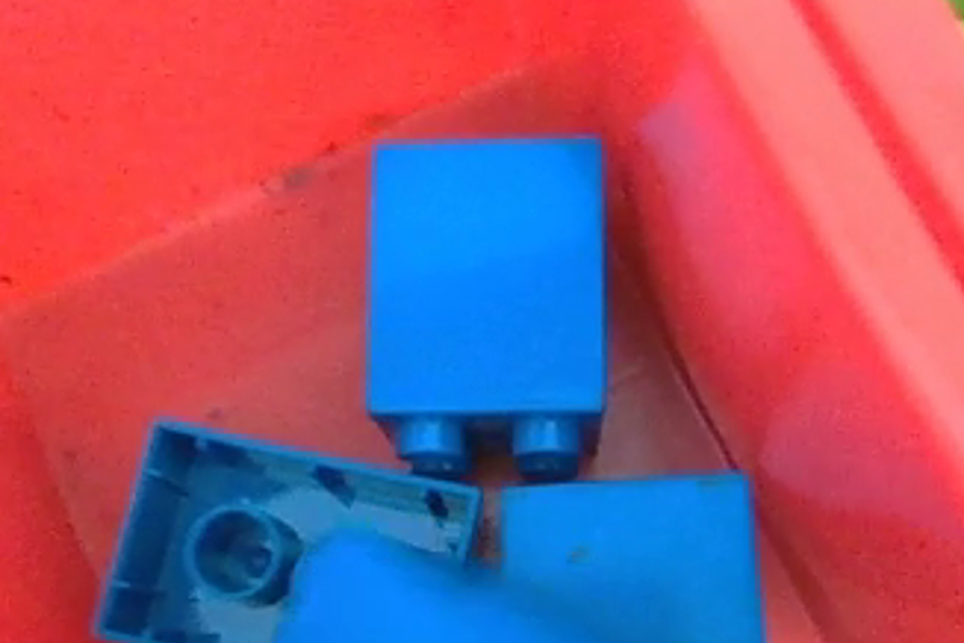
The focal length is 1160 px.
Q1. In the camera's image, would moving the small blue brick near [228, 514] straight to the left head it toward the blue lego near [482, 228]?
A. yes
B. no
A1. B. no

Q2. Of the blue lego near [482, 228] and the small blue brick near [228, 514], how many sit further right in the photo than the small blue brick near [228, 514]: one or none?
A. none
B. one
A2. B. one

